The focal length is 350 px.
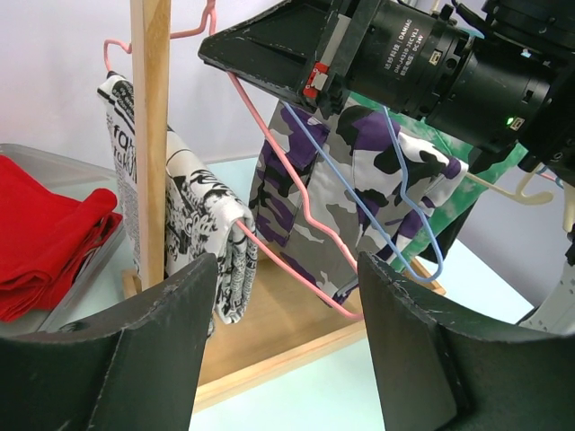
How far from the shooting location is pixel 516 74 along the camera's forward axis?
19.7cm

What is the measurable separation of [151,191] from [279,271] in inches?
16.37

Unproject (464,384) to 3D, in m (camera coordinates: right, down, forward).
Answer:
(0.031, 0.029, 0.060)

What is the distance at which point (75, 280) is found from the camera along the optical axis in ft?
1.71

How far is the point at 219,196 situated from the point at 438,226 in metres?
0.34

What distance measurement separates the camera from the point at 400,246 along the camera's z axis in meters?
0.42

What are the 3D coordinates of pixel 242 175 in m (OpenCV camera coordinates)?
(-0.118, -0.109, 0.914)

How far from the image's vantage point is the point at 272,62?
0.747ft

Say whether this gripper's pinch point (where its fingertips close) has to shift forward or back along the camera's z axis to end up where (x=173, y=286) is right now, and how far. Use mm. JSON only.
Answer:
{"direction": "back", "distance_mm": 45}

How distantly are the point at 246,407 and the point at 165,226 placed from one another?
1.007ft

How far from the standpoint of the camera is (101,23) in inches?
24.41

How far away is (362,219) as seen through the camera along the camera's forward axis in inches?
17.42

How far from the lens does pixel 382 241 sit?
430mm

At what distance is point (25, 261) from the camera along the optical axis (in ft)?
1.63

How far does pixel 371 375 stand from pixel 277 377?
0.540ft

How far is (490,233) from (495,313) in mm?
214

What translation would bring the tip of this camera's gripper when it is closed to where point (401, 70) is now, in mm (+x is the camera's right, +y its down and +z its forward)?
(70, -105, 59)

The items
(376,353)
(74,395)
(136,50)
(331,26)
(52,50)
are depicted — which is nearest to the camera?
(74,395)

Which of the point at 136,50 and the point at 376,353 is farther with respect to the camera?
the point at 136,50

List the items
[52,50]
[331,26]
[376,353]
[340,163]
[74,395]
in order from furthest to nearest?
[52,50]
[340,163]
[331,26]
[376,353]
[74,395]

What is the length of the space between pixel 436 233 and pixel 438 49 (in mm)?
359

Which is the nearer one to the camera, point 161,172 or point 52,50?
point 161,172

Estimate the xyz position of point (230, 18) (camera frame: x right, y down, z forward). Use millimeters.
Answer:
(-119, -416, 731)

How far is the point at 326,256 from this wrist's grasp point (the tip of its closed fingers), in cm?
36.1

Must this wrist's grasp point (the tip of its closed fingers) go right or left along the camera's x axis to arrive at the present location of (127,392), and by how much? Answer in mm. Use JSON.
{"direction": "left", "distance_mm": 30}

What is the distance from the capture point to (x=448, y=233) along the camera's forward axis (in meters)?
0.61

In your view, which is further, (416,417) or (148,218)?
(148,218)
